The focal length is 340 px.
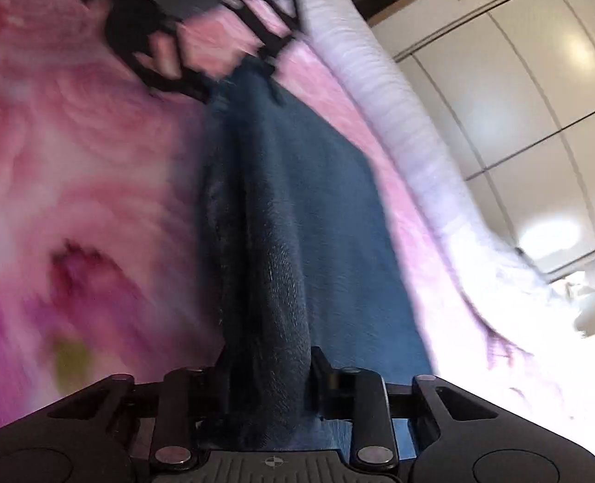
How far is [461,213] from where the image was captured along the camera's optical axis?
2.267ft

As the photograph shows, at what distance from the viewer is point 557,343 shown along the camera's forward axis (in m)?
0.638

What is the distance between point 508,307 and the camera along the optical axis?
0.667 metres

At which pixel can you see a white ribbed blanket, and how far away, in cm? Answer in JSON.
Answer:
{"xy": [404, 129], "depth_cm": 69.3}

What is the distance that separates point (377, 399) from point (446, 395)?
0.020m

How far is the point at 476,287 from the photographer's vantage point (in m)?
0.673

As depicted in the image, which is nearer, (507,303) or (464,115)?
(507,303)

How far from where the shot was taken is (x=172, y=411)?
0.219 feet

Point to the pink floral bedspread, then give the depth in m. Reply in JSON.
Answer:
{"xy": [20, 161], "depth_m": 0.114}

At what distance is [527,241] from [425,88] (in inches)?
44.94

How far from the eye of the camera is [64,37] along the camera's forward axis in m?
0.153

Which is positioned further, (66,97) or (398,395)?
(66,97)

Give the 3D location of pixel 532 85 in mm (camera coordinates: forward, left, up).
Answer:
(1553, -1424, 975)

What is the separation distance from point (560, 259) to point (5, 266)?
8.018 ft

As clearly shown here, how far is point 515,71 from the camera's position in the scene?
1582mm

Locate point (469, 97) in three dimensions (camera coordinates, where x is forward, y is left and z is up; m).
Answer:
(1.772, -1.050, 0.893)

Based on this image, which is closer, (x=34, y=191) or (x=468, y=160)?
(x=34, y=191)

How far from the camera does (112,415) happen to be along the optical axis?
61mm

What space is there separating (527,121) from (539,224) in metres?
0.640
